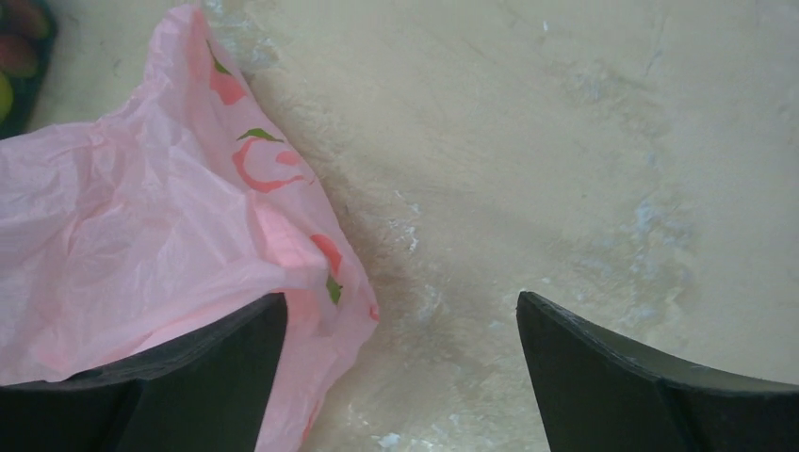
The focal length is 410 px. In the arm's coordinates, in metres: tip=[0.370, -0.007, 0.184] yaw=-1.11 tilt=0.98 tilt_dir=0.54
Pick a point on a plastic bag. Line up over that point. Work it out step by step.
Plastic bag: at (168, 218)
Going straight down, the gripper lands at: (429, 300)
Offset right in the image ≈ -0.164 m
Offset up in the image ≈ 0.051 m
Image right, in the arm's axes = (cos(yaw), sin(yaw)) = (cos(-1.11), sin(-1.11)) = (0.445, -0.896)
Image up, in the arm's axes = (-sin(yaw), cos(yaw)) = (0.896, 0.445)
Move = offset right × image right + offset up × image up = -0.164 × (0.445, -0.896) + 0.051 × (0.896, 0.445) = (-0.027, 0.170) m
Goal = tip + move = (0.370, -0.007) + (-0.027, 0.170) = (0.343, 0.163) m
Distance to move = √((-0.027)² + 0.170²) = 0.172 m
Already lined up (within 0.02 m)? 0.172 ≥ 0.02, so no
